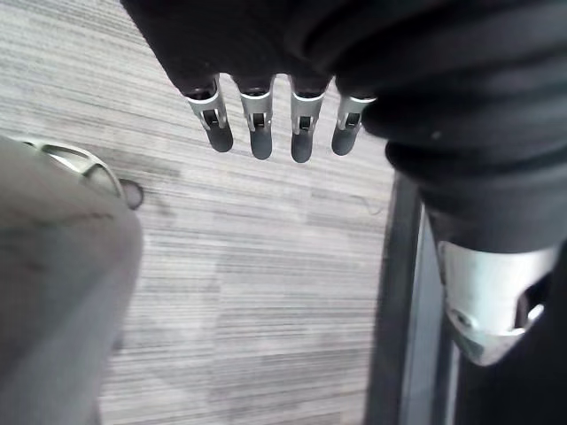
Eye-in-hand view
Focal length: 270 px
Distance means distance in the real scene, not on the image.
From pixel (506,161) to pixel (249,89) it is 0.093m.
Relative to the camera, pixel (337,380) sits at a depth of 0.696m.
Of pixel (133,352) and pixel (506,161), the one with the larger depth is pixel (133,352).
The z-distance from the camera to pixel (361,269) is 0.709m.
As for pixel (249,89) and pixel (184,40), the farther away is pixel (249,89).
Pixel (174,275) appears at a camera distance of 0.541m.
